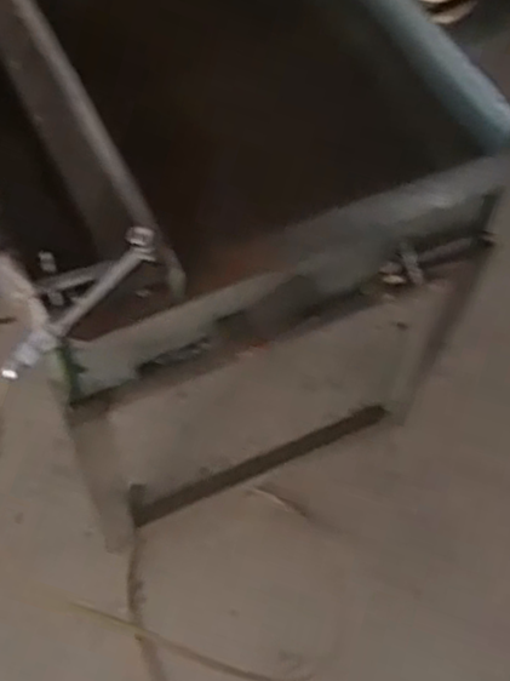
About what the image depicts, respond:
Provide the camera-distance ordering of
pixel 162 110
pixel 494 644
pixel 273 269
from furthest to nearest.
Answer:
pixel 494 644 → pixel 162 110 → pixel 273 269

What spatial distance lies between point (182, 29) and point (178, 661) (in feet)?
3.350

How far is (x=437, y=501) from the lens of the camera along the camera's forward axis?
4.850 ft

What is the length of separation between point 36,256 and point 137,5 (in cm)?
72.0

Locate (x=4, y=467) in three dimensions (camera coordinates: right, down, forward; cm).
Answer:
(-45.5, 22.8, 153.9)

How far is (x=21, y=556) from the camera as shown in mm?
1505

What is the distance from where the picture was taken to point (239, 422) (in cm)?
170.7

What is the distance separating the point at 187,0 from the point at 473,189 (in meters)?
0.689

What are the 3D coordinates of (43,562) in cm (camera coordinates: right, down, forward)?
(-37.4, 39.1, 150.1)

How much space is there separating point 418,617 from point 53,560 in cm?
62.8

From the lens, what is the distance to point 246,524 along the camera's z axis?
1477mm

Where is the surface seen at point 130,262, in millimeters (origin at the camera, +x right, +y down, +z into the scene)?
(-114, -71, 777)

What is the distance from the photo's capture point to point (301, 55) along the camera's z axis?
1331 millimetres

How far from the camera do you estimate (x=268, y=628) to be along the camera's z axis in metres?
1.395

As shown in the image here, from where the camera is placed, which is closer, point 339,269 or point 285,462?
point 339,269

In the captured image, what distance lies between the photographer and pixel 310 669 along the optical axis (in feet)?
4.391

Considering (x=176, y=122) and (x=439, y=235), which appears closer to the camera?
(x=439, y=235)

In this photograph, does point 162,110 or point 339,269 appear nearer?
point 339,269

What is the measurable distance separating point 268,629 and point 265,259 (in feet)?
2.401

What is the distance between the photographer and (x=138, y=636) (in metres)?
1.441

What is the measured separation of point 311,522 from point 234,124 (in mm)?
658

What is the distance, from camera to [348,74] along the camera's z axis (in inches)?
51.83

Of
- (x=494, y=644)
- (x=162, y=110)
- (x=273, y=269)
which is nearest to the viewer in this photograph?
(x=273, y=269)
